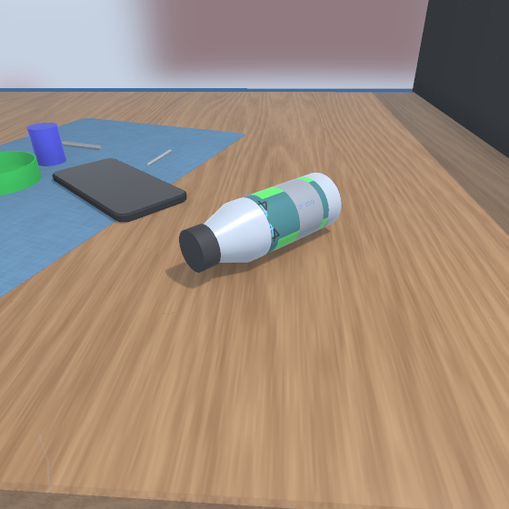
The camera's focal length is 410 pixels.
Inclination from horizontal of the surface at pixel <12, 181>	89°
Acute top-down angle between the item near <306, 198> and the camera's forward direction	50°
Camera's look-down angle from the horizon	31°
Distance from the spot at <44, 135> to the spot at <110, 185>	13 cm
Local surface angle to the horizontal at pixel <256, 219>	47°
